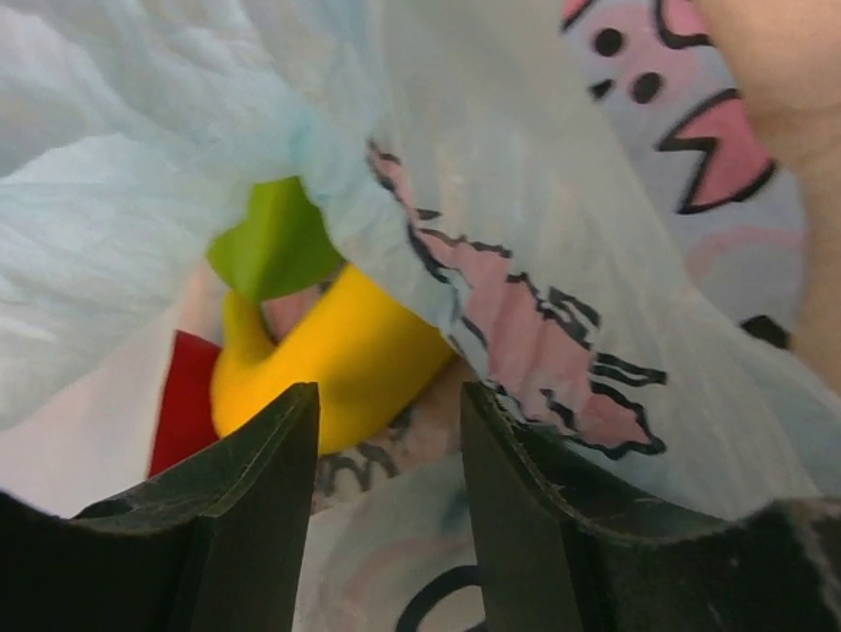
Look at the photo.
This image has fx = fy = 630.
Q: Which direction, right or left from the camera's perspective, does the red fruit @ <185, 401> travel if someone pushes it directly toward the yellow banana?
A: right
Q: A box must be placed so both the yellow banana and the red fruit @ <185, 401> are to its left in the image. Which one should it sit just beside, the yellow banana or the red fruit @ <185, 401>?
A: the yellow banana
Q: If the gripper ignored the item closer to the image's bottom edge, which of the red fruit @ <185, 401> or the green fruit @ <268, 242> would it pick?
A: the green fruit
